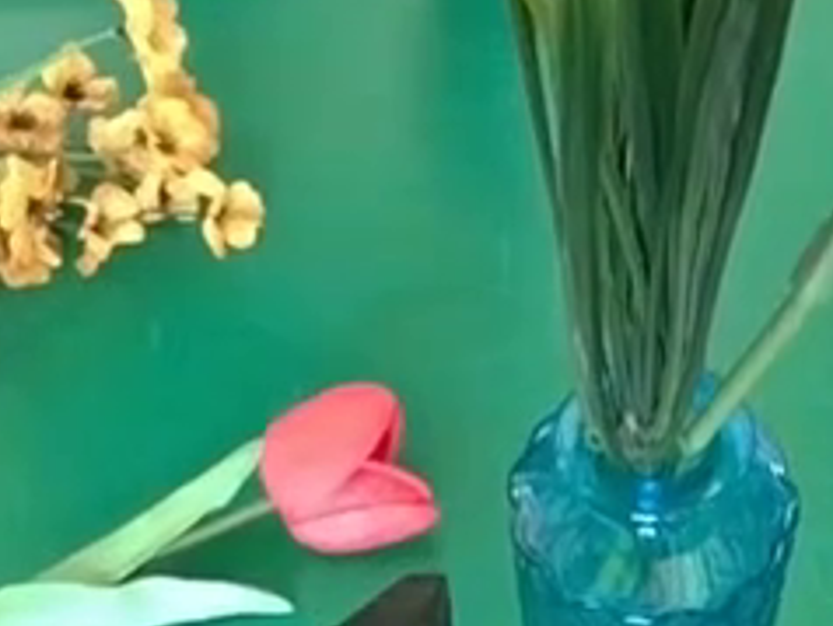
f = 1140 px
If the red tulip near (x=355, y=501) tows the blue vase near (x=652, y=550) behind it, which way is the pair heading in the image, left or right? left
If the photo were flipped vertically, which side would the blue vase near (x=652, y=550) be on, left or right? right
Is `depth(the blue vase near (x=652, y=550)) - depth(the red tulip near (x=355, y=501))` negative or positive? negative
